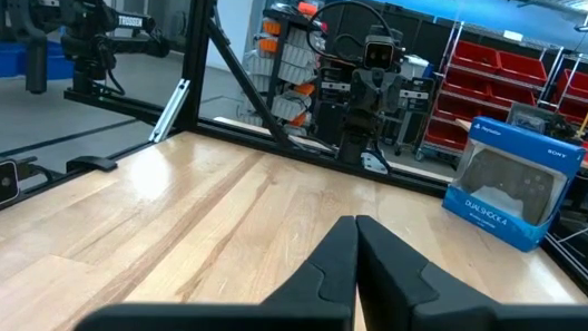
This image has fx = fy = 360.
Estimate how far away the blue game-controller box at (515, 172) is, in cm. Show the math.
Physical size ~ 18.6 cm
Opposite edges: (493, 234), (531, 131)
Size in pixels = sqrt((531 - 493)**2 + (234 - 131)**2) = 110 px
Distance = focal length * physical size / size in pixels = 360 * 18.6 / 110 = 60.9 cm
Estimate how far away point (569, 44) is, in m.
4.679
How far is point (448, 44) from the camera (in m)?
4.192
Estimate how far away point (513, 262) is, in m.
0.547
